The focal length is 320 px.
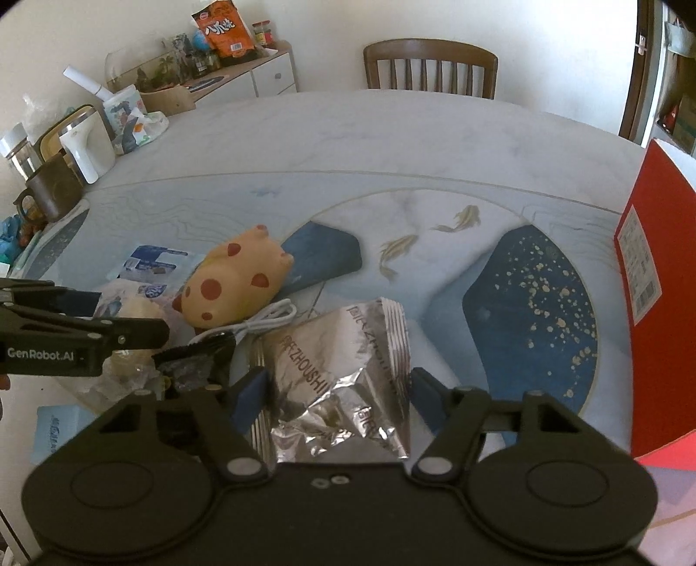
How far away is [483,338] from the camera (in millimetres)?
184

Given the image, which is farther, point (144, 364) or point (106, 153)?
point (106, 153)

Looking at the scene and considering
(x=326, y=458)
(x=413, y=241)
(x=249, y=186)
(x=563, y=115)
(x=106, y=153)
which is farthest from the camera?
(x=563, y=115)

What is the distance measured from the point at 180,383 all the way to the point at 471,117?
0.472 m

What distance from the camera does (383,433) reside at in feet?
0.376

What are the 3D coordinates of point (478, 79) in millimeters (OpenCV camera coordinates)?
(464, -740, 841)

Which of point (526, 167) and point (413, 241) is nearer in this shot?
point (413, 241)

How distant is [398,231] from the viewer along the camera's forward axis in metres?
0.251

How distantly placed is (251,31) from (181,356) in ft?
3.973

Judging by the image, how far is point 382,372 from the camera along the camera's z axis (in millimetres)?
124

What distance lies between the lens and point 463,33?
2.491 feet

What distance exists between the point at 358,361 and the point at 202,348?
0.320ft

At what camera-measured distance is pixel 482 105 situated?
42.1 centimetres

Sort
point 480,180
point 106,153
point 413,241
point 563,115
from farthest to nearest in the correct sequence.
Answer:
1. point 563,115
2. point 106,153
3. point 480,180
4. point 413,241

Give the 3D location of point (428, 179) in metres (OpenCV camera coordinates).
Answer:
(0.085, -0.116, 0.294)

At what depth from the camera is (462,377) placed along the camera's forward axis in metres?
0.171

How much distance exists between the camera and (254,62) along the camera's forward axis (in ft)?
2.673

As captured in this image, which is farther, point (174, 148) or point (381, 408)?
point (174, 148)

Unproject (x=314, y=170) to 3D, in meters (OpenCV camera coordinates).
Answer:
(-0.028, -0.136, 0.328)

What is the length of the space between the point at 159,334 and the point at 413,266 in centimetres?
17.2

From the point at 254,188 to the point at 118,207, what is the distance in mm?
230

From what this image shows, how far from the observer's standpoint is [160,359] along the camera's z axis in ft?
0.563

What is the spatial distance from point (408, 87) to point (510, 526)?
1233 millimetres
